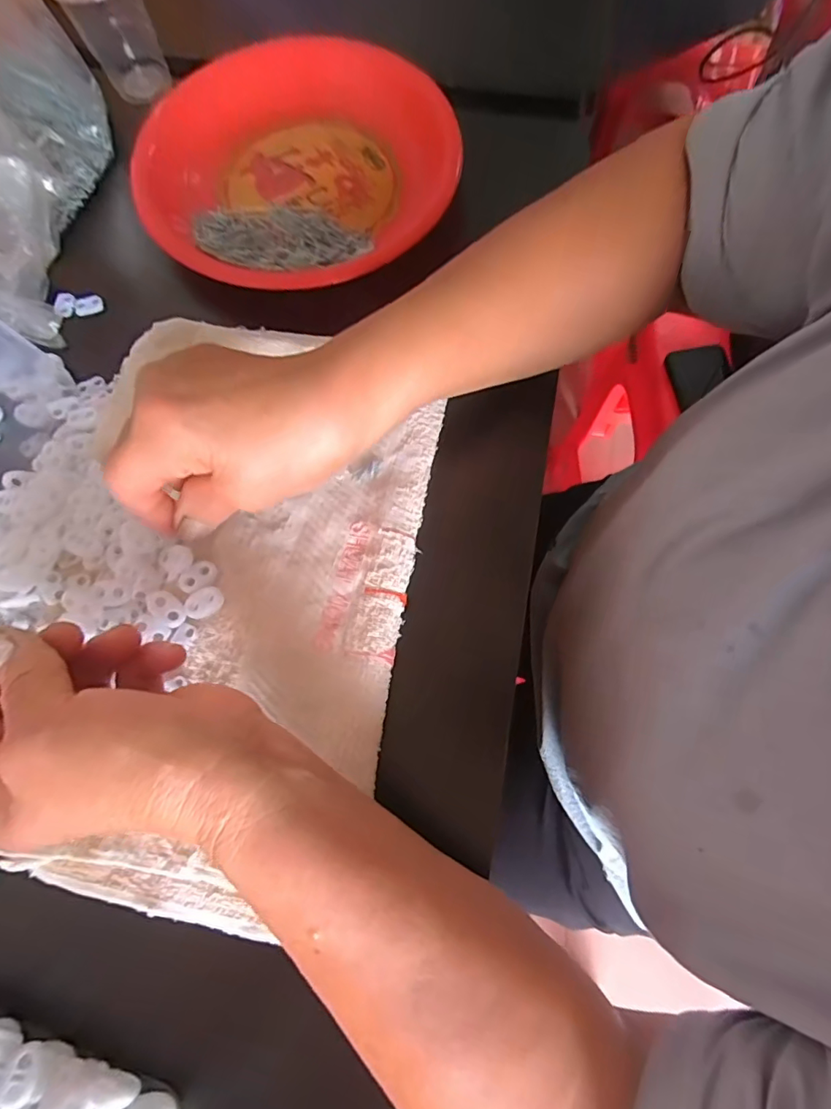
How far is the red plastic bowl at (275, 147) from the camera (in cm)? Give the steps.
Edges: (130, 161), (462, 161)
Physical size ≈ 23.4 cm
Size in pixels = 462 - 130 = 332 px
Focal length ≈ 500 px
Depth = focal length × physical size / size in pixels = 500 × 23.4 / 332 = 35.2 cm
